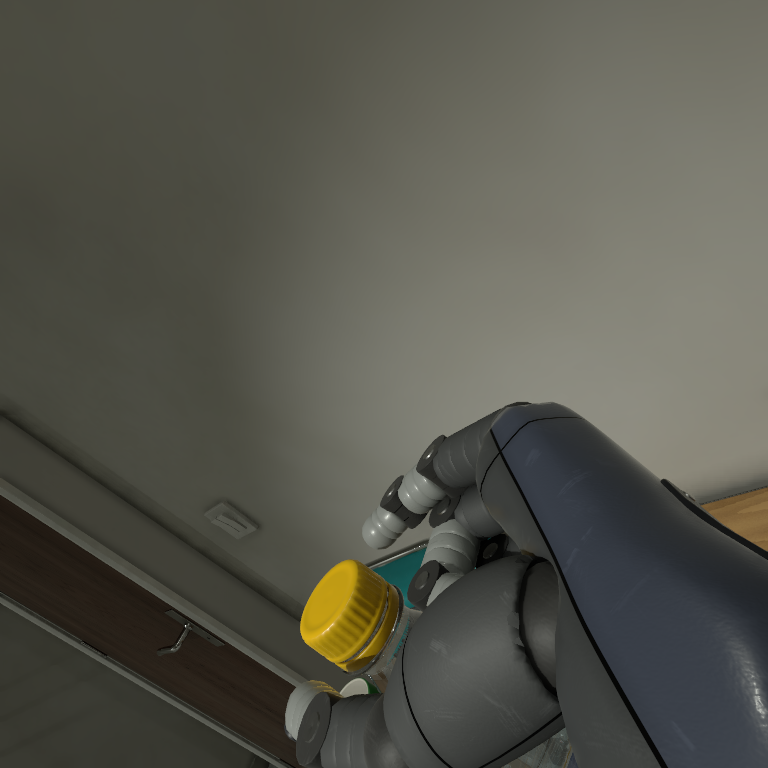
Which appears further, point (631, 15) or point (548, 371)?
point (548, 371)

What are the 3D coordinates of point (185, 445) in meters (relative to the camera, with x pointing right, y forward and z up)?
(-0.342, 0.923, -0.106)

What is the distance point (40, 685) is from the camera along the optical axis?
2.052 metres

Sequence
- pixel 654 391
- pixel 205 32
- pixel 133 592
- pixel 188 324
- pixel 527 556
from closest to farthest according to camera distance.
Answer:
pixel 527 556 → pixel 205 32 → pixel 654 391 → pixel 188 324 → pixel 133 592

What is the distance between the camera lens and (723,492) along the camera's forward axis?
61.3 centimetres

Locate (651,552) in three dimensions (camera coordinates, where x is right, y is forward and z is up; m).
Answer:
(0.040, 0.079, -0.025)

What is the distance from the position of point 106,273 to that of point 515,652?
29.66 inches

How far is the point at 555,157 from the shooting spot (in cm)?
44.2

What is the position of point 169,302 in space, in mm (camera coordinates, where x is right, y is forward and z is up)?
(-282, 703, 107)

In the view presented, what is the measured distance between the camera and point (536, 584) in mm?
92

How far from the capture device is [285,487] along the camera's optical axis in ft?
2.977

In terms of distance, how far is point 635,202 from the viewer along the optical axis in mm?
445

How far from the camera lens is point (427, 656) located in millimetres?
98

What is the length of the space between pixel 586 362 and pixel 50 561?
128.1 cm

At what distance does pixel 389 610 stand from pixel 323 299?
1.570 feet

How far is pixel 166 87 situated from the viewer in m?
0.511

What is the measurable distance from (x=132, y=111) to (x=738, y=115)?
537mm

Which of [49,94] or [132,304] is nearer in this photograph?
[49,94]

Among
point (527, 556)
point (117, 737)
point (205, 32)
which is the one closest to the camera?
point (527, 556)

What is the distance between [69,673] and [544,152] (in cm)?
255.5

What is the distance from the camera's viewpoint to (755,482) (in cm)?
59.0

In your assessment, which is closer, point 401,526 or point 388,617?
point 388,617

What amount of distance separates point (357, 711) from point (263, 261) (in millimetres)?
547
